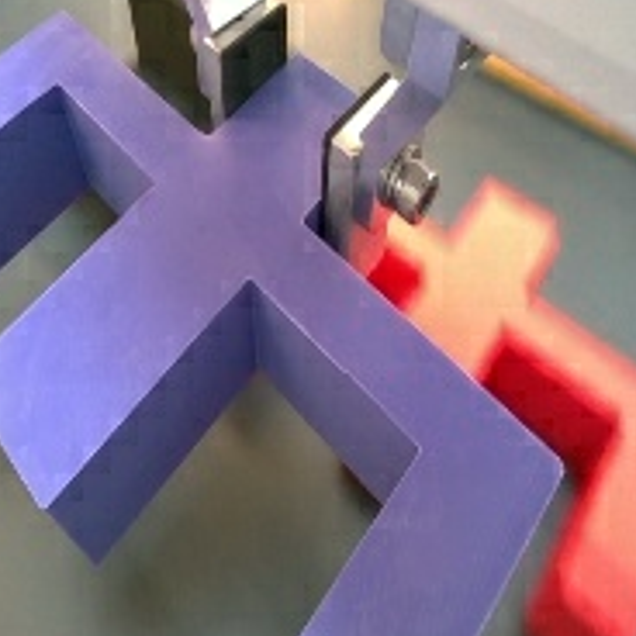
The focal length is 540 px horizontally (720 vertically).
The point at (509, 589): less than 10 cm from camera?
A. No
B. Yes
A.
